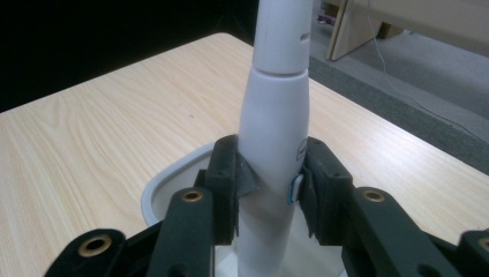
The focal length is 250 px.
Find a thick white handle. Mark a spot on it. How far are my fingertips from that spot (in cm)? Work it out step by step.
Where the fingertips would meet: pixel (263, 157), depth ≈ 11.2 cm
Thick white handle: pixel (275, 115), depth ≈ 7.9 cm
Forward = object depth - fingertip depth = 7.9 - 11.2 = -3.3 cm
Right of the fingertips ≈ 0.1 cm
Down from the fingertips ≈ -1.6 cm
Distance = √(forward² + right² + down²) = √((-3.3)² + 0.1² + (-1.6)²) = 3.7 cm
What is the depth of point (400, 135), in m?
0.339
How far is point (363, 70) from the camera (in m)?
1.580
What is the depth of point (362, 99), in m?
1.404
